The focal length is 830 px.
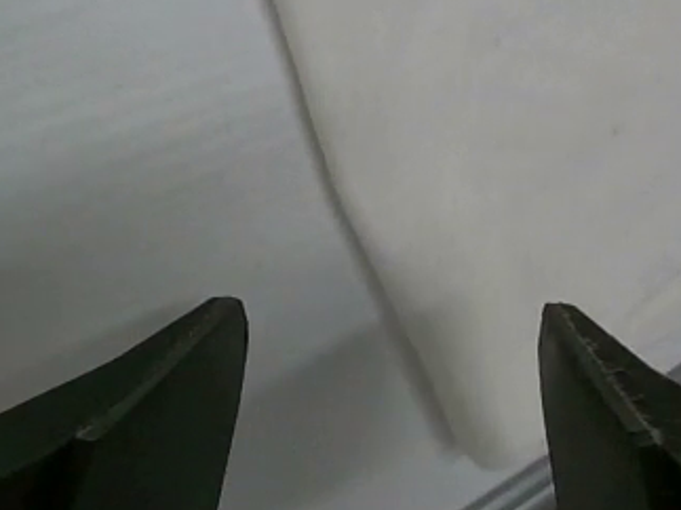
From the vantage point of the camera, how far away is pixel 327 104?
171 millimetres

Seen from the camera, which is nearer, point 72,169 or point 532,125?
point 72,169

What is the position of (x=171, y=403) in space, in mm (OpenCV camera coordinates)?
(-22, 19, 112)

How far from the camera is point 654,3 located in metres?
0.200

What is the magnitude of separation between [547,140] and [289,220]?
2.68 inches

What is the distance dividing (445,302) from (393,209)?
30 mm

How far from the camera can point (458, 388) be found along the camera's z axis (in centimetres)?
21.1

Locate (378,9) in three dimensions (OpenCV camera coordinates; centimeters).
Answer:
(0.8, -5.1, 17.0)

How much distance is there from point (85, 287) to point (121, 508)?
75 mm

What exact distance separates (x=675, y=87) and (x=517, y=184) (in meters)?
0.055

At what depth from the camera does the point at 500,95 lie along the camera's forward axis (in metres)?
0.189

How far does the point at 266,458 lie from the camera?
0.193 meters

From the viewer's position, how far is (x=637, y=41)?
0.202 meters

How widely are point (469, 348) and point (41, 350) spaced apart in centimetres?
10.0

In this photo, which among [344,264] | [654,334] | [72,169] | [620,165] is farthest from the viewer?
[654,334]

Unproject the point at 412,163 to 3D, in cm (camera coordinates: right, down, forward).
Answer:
(1.6, -2.1, 18.5)

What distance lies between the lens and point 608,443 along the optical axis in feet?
0.307

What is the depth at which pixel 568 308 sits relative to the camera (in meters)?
0.136

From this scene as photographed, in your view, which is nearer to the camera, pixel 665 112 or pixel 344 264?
pixel 344 264

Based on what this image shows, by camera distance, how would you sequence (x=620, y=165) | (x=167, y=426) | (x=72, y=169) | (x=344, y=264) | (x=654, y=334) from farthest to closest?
(x=654, y=334), (x=620, y=165), (x=344, y=264), (x=72, y=169), (x=167, y=426)

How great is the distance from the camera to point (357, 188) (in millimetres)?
180

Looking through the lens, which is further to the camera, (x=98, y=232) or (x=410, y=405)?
(x=410, y=405)
